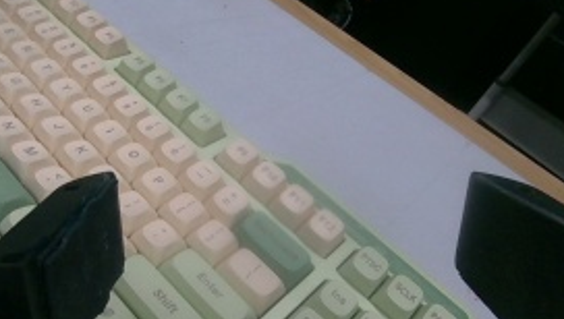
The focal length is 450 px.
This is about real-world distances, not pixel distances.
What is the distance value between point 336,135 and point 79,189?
0.915 ft

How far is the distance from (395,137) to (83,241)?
1.093 ft

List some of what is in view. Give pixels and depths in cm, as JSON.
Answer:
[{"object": "keyboard", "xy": [73, 143], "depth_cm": 20.2}]

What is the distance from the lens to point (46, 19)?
0.26 m

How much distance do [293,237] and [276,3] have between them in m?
0.40

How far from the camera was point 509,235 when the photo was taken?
86 mm

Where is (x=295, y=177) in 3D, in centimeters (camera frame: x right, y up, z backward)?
(0.7, -1.0, -24.2)

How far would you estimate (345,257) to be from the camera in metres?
0.21

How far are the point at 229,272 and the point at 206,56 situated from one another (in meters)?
0.23

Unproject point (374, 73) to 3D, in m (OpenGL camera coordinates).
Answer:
(0.099, 0.092, -0.499)

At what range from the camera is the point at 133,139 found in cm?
22.3

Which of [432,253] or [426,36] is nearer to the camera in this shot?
[432,253]

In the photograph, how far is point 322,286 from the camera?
19.1 centimetres

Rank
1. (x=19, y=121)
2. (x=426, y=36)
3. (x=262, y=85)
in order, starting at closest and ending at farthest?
(x=19, y=121) < (x=262, y=85) < (x=426, y=36)

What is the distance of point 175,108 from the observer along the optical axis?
0.787 feet

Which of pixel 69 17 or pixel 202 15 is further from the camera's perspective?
pixel 202 15

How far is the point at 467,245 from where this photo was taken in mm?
98

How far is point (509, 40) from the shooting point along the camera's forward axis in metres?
1.54
